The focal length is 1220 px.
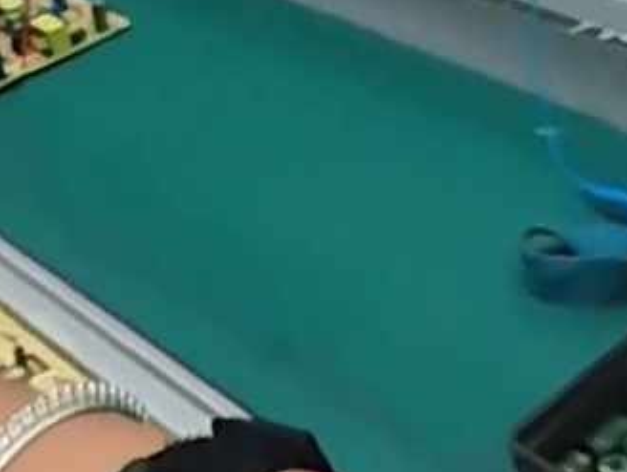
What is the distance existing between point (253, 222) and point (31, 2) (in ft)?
0.59

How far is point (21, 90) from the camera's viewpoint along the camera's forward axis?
0.54 m

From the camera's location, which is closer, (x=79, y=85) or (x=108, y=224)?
(x=108, y=224)

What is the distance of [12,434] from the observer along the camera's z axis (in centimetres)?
23.6

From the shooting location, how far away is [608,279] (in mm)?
389

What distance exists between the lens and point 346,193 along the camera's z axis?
1.664 feet

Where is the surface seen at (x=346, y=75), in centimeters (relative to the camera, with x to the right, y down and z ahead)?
(1.4, -6.7, 51.0)

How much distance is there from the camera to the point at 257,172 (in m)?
0.50

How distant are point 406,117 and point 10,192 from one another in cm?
16.3

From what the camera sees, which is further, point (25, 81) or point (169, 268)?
point (25, 81)

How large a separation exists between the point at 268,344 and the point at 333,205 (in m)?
0.06

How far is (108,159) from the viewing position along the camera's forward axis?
1.608ft

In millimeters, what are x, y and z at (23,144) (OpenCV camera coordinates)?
(-118, -38, 499)

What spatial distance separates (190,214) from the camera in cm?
49.7

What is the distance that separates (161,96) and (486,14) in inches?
5.55

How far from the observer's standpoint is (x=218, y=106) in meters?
0.52

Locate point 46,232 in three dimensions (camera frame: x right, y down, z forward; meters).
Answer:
(-0.102, -0.002, 0.470)

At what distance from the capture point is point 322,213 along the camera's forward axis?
1.658 ft

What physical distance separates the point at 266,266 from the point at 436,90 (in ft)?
0.33

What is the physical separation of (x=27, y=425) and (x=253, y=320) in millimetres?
267

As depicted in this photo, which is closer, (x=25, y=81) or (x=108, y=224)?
(x=108, y=224)
